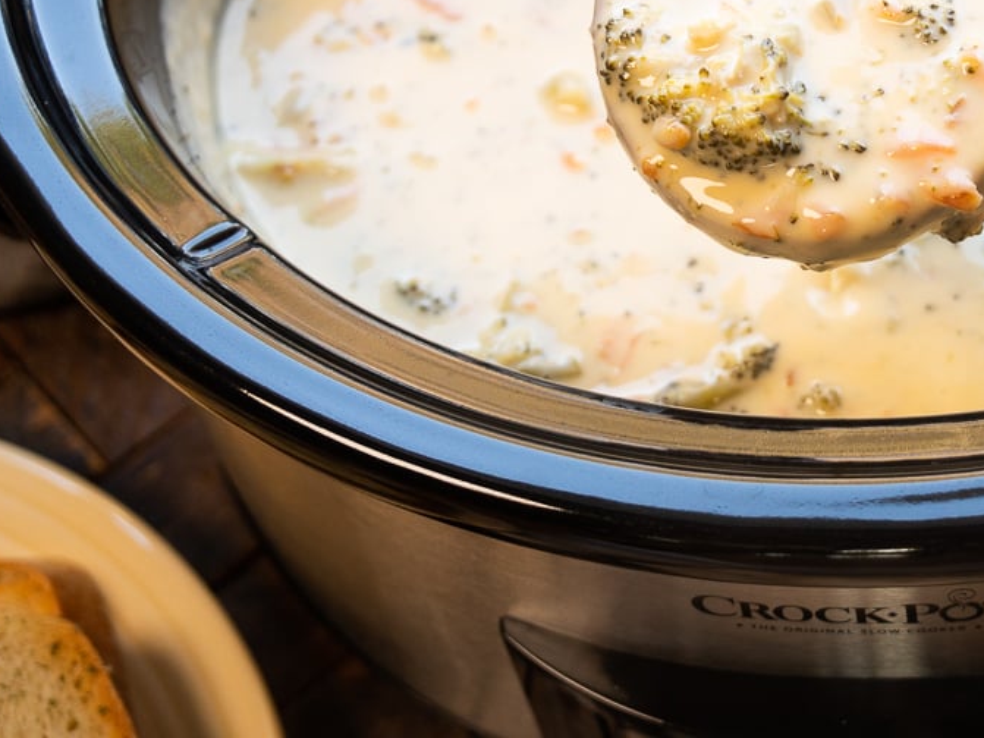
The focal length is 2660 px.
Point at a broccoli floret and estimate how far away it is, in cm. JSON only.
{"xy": [711, 99], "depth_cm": 38.6}
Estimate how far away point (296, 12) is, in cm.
50.7
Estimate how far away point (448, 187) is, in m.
0.472
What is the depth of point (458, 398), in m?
0.357
